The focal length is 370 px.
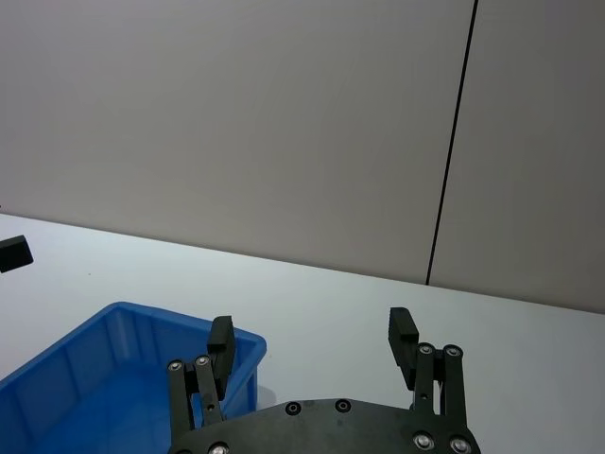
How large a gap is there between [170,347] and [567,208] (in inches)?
19.89

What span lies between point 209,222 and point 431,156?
37.7 centimetres

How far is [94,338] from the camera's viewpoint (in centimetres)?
36.3

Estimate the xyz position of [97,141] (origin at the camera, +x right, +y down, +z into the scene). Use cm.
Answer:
(-35.6, -15.1, 64.9)

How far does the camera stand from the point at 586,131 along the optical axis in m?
0.433

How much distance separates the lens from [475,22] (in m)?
0.429

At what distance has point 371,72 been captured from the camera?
485 millimetres

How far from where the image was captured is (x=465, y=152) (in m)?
0.486

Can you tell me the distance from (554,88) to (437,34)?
149 millimetres

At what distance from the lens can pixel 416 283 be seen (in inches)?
22.75

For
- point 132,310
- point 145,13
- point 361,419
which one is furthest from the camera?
point 145,13

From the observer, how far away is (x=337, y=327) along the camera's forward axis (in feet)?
1.559

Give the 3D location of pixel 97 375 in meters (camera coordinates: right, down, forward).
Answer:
(-0.204, 0.148, 0.371)

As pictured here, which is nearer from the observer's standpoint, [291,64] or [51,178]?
[291,64]

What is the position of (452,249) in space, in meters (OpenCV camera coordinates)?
(0.220, 0.032, 0.541)

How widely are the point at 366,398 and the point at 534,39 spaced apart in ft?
1.432

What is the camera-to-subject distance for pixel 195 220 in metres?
0.656

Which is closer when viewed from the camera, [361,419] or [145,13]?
[361,419]

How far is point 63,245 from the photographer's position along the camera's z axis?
0.657 metres

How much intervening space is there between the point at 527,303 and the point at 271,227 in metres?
0.397

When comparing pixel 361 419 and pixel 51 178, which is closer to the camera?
pixel 361 419

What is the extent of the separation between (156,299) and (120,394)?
0.174 m

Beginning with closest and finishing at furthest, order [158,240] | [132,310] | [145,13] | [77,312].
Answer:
1. [132,310]
2. [77,312]
3. [145,13]
4. [158,240]
